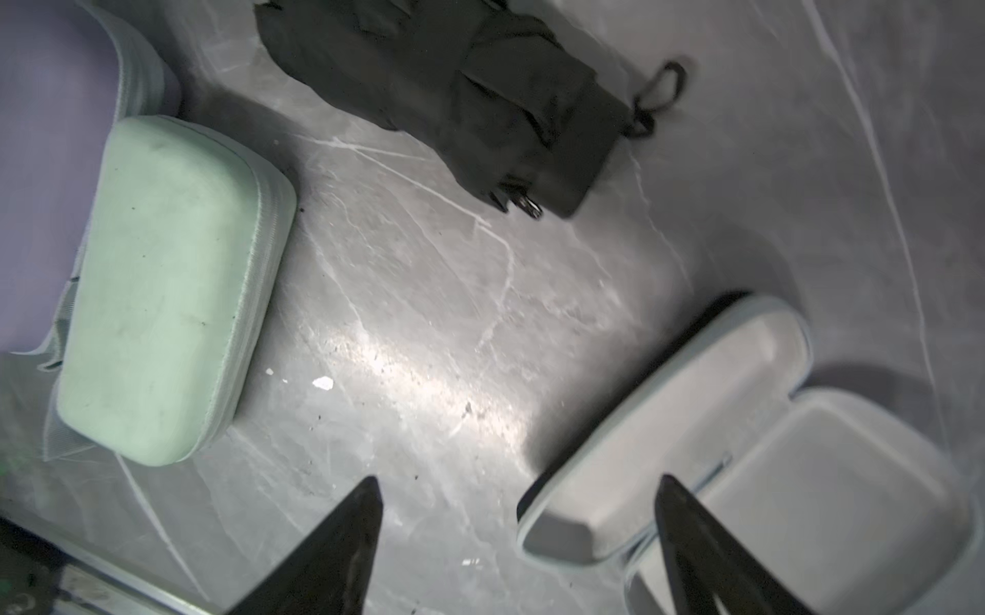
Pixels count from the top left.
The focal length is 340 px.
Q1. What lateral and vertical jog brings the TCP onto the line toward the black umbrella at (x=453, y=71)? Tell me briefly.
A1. Jog 24 millimeters to the left and 103 millimeters up.

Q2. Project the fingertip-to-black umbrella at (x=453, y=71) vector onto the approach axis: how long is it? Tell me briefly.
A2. Roughly 105 millimeters ahead of the tips.

